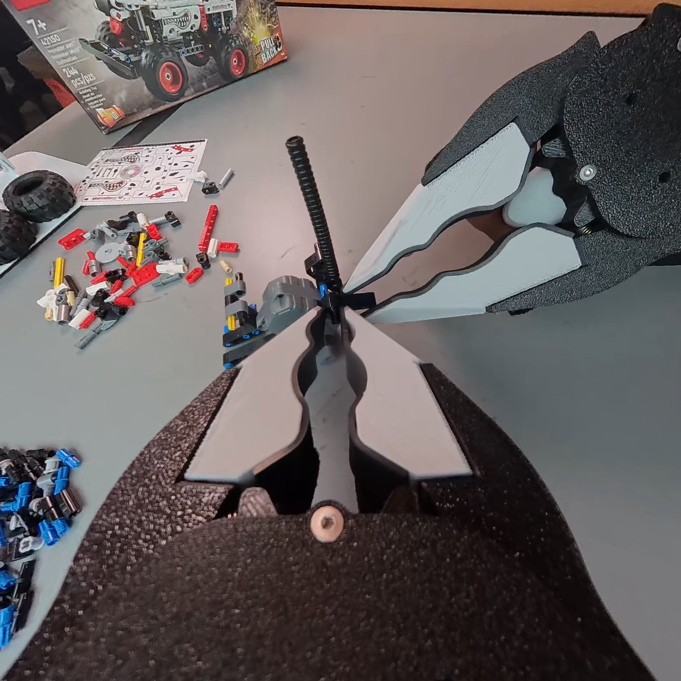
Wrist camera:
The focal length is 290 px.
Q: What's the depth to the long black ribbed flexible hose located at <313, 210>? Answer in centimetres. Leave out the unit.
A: 12.8
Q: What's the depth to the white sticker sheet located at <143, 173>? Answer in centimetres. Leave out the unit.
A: 31.4
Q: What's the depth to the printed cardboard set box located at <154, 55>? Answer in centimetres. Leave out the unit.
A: 32.7
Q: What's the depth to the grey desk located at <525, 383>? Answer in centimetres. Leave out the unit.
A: 17.7
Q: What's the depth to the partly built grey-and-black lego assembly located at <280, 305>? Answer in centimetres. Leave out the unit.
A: 15.7
